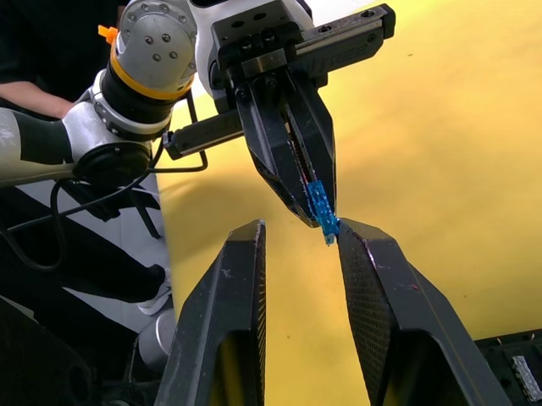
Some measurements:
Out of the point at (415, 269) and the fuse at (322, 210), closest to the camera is the point at (415, 269).
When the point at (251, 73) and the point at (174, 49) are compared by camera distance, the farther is the point at (174, 49).
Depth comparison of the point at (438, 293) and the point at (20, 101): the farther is the point at (20, 101).
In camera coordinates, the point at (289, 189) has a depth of 11.5 cm.
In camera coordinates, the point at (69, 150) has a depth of 29.1 cm.
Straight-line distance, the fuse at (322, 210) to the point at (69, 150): 27.0 cm.
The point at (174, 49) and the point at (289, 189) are 16.4 cm apart.
